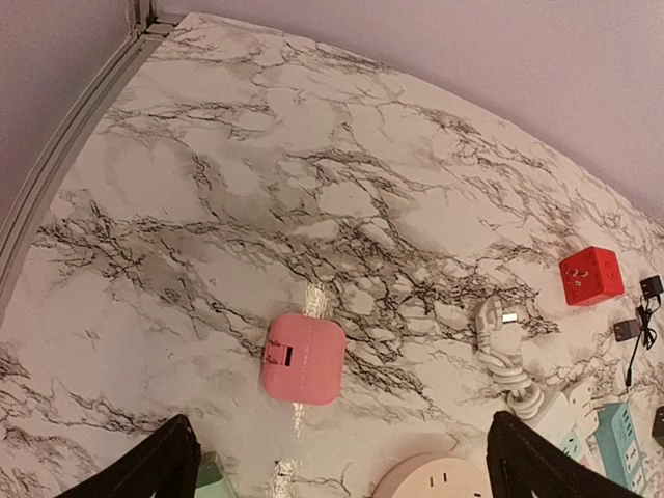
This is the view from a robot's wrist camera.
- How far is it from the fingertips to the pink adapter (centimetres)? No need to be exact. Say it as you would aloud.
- Sixteen centimetres
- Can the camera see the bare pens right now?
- No
